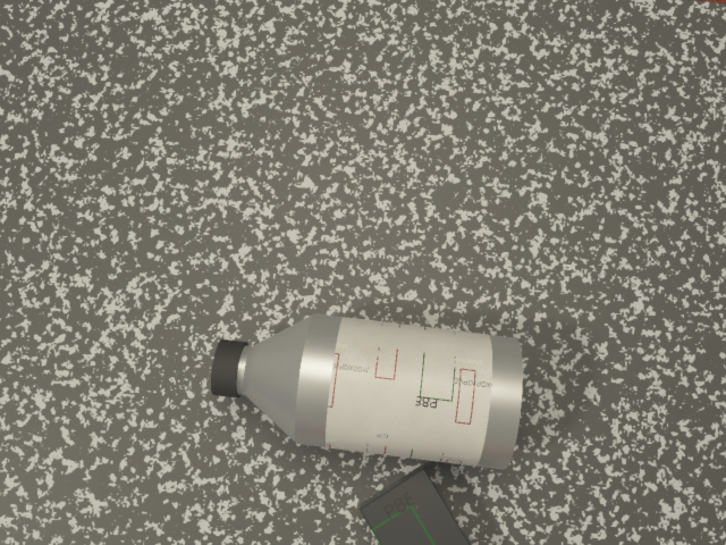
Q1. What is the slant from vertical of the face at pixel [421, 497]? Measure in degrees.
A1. 90

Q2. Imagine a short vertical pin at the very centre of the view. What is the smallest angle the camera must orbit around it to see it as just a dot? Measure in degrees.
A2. 11

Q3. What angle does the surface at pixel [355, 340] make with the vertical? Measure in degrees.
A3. 53

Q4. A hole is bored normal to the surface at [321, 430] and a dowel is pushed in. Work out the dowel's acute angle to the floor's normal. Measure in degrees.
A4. 49

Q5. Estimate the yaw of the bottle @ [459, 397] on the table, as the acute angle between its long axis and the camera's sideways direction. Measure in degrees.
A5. 7

